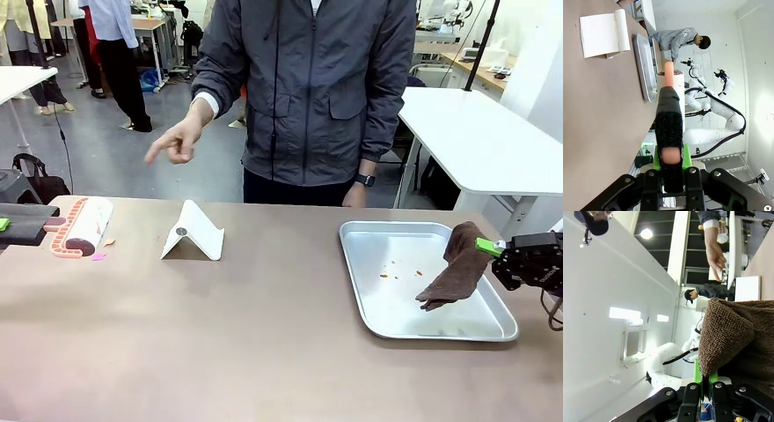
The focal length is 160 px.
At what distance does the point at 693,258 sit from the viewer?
592.3 centimetres

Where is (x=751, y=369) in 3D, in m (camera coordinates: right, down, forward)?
(0.065, 0.041, 0.109)

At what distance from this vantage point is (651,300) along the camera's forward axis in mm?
3918

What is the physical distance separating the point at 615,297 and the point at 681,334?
3.694m

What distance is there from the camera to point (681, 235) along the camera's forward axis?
5448 millimetres

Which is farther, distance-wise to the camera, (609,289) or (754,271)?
(609,289)

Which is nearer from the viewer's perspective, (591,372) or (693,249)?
(591,372)

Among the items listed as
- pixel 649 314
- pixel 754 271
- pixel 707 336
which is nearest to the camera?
pixel 707 336

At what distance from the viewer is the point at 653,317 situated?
410.0 cm

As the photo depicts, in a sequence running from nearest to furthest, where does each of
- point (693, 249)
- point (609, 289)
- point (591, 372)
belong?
point (591, 372) → point (609, 289) → point (693, 249)

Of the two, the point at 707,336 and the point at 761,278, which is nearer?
the point at 707,336

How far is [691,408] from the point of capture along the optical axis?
2.99 inches

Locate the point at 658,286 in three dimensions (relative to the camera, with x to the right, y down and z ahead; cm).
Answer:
(-26.7, -80.7, 424.3)

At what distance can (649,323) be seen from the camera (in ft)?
12.656

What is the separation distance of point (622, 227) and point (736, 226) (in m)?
1.866

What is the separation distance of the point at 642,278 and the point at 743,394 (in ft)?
11.406

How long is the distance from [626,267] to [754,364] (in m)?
2.922

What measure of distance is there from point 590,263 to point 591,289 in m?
0.361

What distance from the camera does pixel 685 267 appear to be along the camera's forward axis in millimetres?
6029

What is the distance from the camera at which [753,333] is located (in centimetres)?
10.2

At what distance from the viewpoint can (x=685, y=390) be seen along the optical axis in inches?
3.65

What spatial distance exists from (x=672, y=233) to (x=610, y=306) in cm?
435.9

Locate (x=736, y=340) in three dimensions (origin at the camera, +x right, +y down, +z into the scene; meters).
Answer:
(0.046, 0.016, 0.100)
